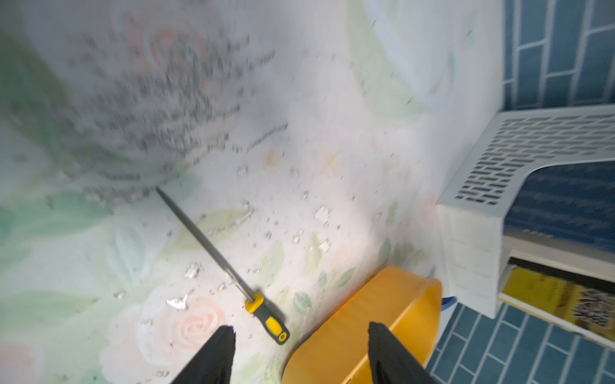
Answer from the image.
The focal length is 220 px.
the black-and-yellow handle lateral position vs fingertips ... Left: 38 mm
